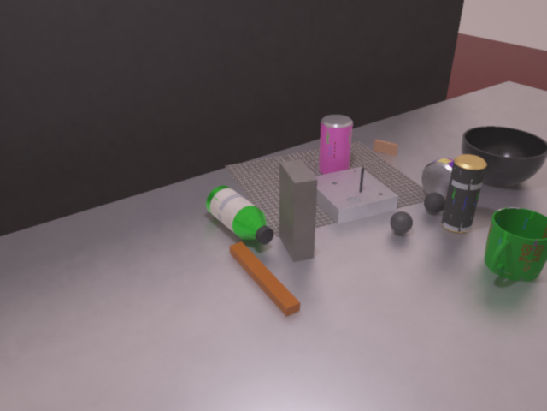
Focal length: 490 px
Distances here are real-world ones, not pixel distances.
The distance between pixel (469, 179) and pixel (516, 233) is 0.119 meters.
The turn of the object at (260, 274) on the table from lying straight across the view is 59°.
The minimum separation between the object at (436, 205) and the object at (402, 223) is 0.065 meters.
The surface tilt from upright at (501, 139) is 10°.
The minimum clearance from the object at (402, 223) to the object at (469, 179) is 0.062 meters.
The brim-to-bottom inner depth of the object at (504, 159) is 0.081 meters.
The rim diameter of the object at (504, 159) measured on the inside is 0.159 meters.
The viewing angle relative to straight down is 59°.
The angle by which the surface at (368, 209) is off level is 90°.
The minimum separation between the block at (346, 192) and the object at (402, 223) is 0.046 meters.
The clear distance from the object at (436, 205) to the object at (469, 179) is 0.011 meters.
